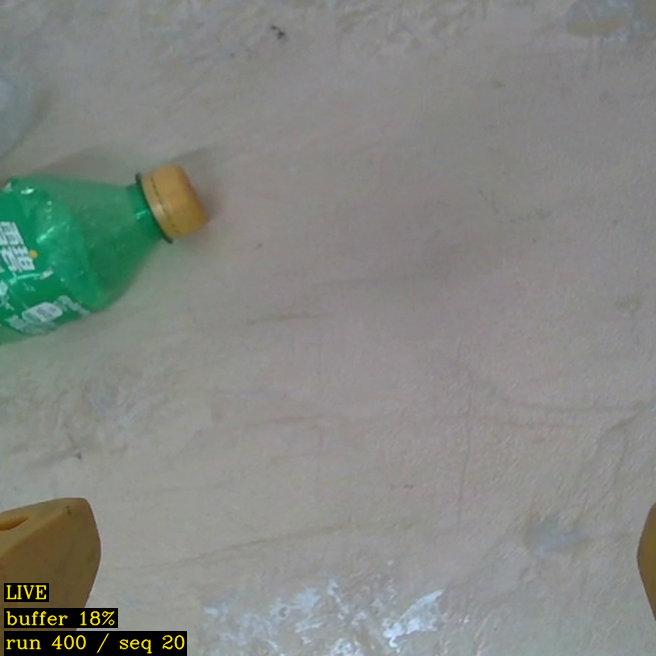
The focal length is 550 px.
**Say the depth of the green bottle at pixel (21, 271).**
Around 0.210 m.

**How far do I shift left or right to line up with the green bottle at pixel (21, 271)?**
Left: 0.135 m.

